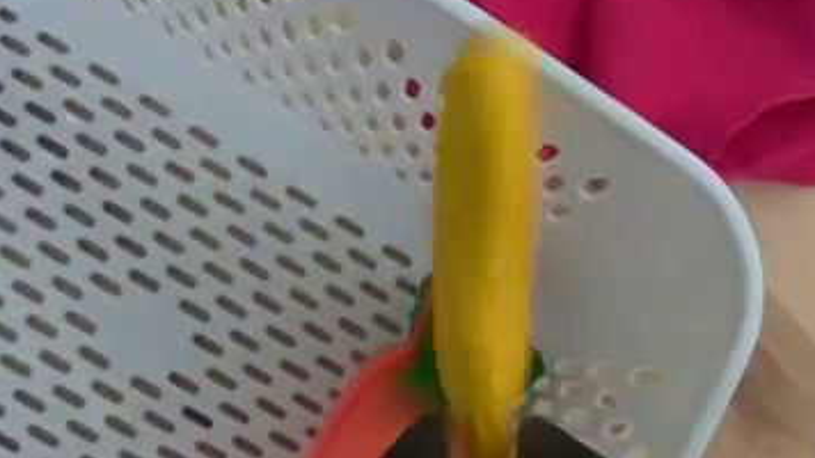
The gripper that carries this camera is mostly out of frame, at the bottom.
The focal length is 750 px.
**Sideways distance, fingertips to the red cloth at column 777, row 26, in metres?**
0.083 m to the right to line up with the red cloth at column 777, row 26.

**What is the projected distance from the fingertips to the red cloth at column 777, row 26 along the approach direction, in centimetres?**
Estimated 11.9 cm.

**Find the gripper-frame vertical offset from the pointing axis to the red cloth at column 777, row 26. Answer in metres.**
The up/down offset of the red cloth at column 777, row 26 from the tool axis, in gripper coordinates, is 0.060 m up.

